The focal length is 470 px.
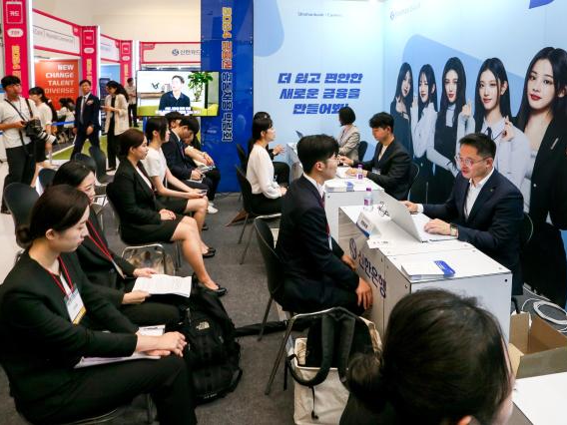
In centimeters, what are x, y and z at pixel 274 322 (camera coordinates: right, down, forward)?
(-6, 72, 308)

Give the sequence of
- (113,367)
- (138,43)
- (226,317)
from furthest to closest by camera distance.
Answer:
(138,43), (226,317), (113,367)

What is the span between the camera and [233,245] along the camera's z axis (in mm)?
4653

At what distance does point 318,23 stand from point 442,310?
632cm

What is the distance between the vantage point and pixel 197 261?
11.1 ft

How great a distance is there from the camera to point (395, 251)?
2167 millimetres

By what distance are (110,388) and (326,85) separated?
5.72 meters

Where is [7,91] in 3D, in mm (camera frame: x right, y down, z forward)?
(-3187, -1400, 5464)

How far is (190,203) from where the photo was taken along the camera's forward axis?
13.9 ft

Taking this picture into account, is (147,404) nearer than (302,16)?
Yes

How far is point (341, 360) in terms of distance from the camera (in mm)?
1985

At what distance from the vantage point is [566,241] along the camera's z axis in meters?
3.26

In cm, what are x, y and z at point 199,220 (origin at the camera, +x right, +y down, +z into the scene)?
(-79, 8, 443)

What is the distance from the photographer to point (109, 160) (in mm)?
8350

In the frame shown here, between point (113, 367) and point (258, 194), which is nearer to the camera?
point (113, 367)

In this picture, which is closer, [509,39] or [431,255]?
[431,255]

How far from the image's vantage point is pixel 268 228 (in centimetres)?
260

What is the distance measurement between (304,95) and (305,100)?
0.07 meters

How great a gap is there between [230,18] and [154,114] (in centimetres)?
221

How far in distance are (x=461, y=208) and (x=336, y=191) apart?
118 cm

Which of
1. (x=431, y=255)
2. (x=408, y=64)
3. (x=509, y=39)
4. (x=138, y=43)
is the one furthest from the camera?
(x=138, y=43)

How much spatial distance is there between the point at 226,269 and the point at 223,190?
308 cm

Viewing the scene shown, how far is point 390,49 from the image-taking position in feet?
21.2
